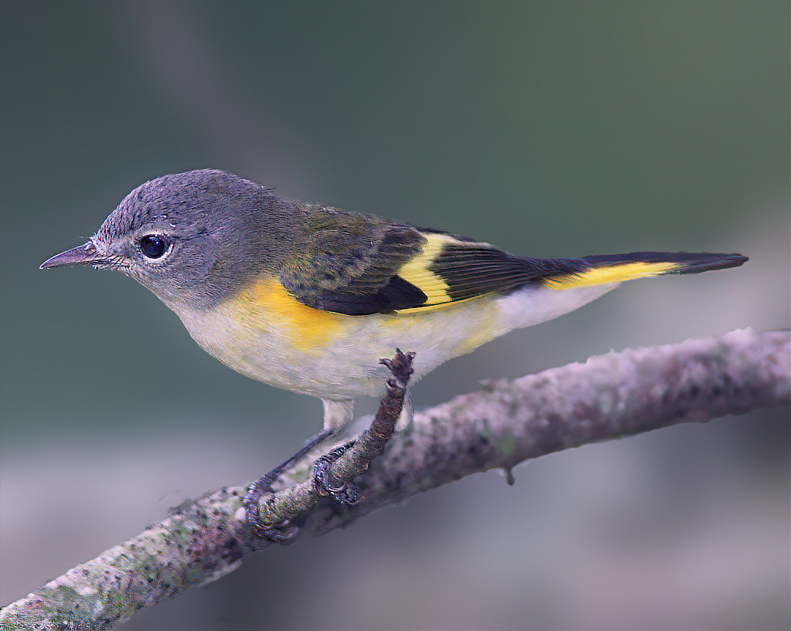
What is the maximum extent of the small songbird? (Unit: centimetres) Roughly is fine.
12 cm.
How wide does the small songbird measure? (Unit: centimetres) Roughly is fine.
4 cm.
